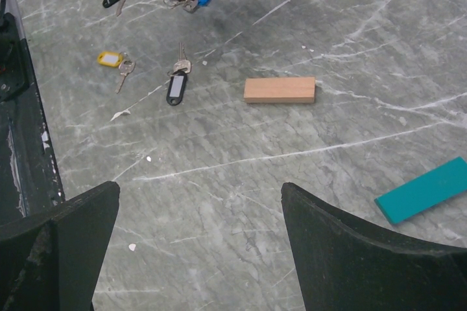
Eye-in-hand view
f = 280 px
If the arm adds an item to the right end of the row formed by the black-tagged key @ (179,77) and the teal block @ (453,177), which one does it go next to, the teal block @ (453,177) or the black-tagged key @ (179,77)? The teal block
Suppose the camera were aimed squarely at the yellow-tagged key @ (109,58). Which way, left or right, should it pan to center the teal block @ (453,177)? Right
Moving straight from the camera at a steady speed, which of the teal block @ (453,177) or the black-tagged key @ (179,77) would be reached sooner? The teal block
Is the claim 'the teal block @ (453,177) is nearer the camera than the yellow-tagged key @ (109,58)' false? No
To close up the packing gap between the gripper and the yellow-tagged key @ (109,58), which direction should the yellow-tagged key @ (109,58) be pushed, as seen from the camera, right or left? Right
